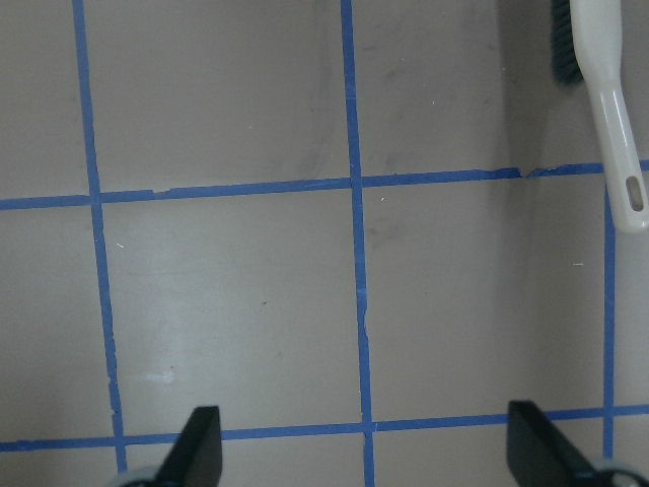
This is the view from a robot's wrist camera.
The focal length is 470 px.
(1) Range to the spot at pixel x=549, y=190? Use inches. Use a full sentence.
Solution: In this image, the depth of the spot at pixel x=549, y=190 is roughly 17.4 in.
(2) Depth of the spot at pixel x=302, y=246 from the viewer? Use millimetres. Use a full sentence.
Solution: From where the picture was taken, the spot at pixel x=302, y=246 is about 445 mm away.
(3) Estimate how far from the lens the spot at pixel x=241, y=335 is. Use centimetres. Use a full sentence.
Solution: The camera sees the spot at pixel x=241, y=335 at a depth of 45.3 cm.
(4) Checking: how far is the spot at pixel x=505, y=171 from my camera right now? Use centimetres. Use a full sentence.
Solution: Relative to the camera, the spot at pixel x=505, y=171 sits at a depth of 43.9 cm.
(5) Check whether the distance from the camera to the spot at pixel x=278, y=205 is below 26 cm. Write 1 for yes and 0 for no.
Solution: 0
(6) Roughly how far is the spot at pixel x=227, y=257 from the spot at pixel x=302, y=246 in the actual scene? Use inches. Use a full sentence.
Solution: A string stretched from the spot at pixel x=227, y=257 to the spot at pixel x=302, y=246 would measure 2.8 in.
